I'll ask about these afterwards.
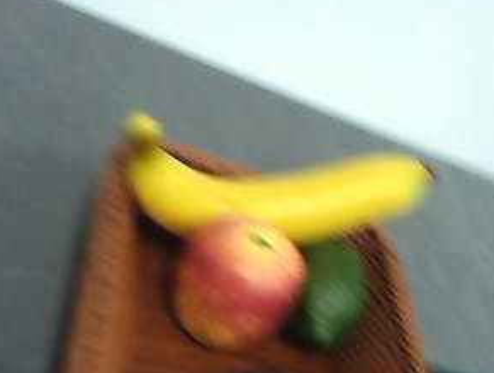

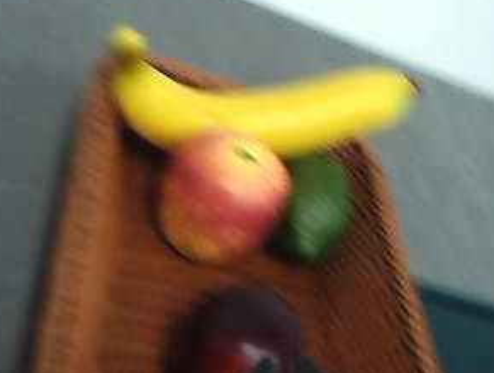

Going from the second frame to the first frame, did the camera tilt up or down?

Up.

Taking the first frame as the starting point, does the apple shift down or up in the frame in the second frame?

Up.

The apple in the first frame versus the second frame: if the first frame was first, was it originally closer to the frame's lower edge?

Yes.

